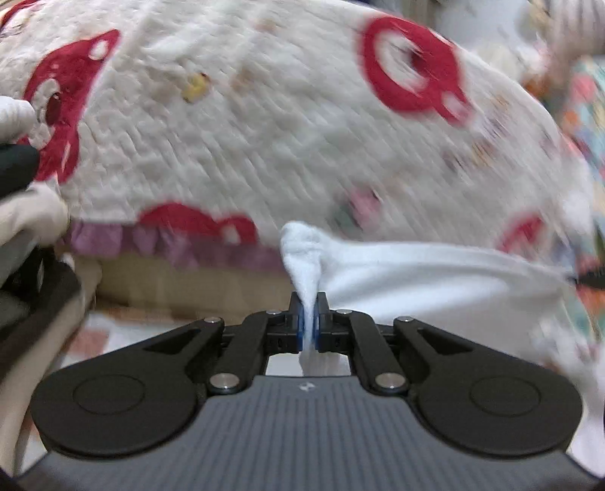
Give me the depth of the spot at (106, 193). Its depth is about 304 millimetres.
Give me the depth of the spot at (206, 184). Its depth is about 345 millimetres.
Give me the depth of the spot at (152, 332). Its depth is about 336 millimetres.
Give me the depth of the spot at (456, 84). Its depth is about 397 millimetres.
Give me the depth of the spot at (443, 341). Its depth is about 78 millimetres.
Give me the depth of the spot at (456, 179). Its depth is about 421 millimetres.
